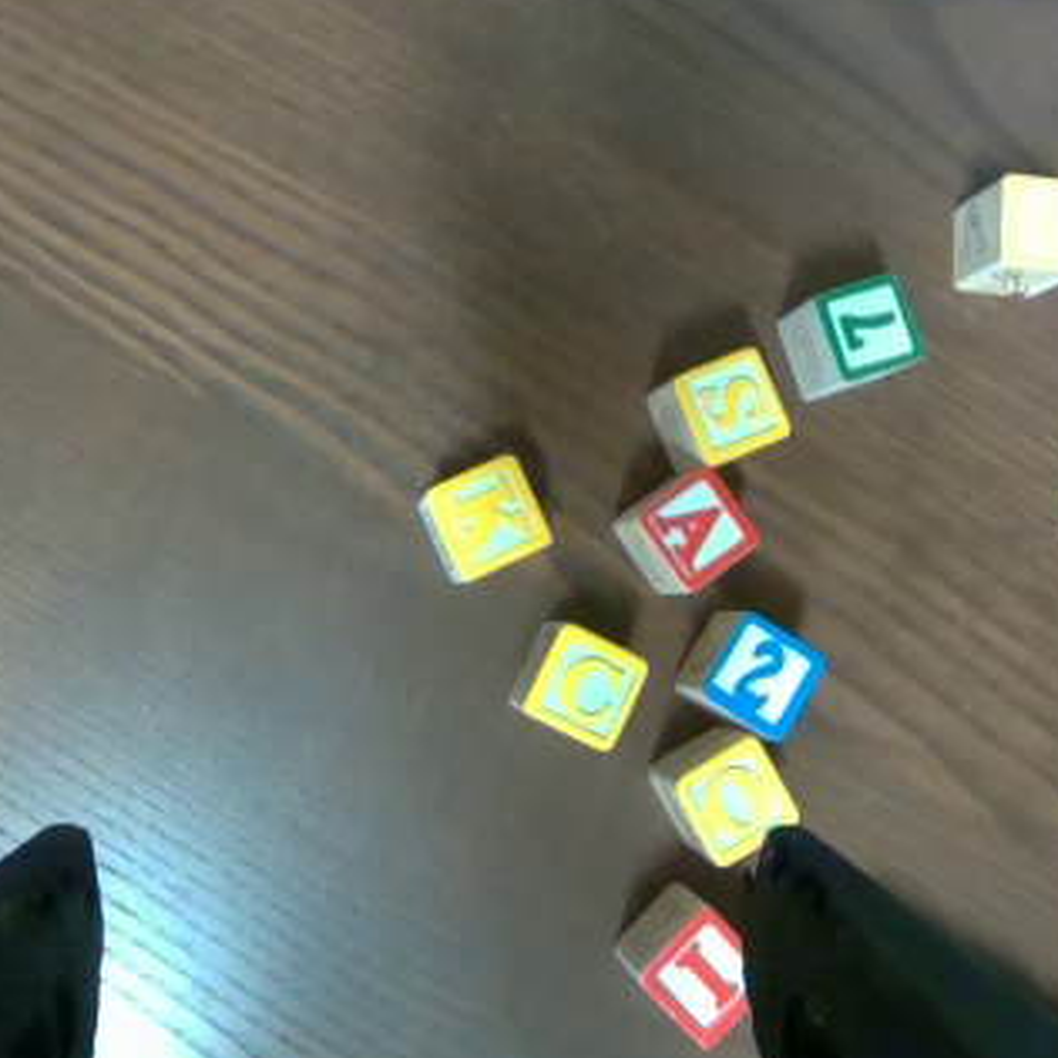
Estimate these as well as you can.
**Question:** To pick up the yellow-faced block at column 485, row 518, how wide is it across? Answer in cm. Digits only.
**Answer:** 3.3

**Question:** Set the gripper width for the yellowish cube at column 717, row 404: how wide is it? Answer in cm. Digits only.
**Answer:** 3.7

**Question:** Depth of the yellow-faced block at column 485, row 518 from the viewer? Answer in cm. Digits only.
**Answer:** 32.9

